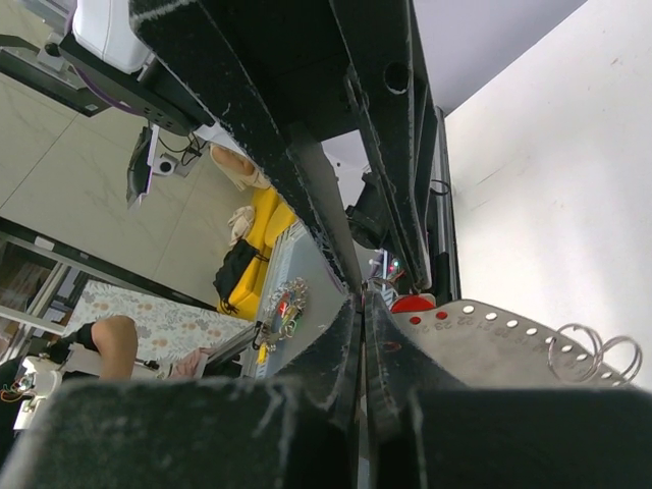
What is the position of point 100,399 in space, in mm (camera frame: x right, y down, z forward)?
(-17, 12, 34)

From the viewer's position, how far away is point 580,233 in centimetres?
41.9

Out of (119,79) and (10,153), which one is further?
(10,153)

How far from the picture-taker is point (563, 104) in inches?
20.67

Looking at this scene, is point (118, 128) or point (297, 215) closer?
point (297, 215)

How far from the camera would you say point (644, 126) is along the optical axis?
412 millimetres

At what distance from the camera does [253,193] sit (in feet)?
10.809

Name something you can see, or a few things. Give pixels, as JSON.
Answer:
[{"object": "perforated band", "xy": [506, 339]}]

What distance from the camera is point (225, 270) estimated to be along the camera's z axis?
9.004 feet

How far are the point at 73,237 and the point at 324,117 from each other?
2.770m

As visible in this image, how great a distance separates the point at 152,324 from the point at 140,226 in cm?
62.3

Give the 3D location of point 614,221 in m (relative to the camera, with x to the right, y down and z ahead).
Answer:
(0.276, -0.022, 0.393)

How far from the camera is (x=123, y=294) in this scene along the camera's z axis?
2528 millimetres

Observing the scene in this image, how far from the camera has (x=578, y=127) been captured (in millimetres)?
486

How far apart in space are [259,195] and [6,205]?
1.432 m

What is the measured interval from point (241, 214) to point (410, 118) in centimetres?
295.2

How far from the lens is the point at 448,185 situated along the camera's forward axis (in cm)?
64.4

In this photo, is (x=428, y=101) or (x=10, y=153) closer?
(x=428, y=101)
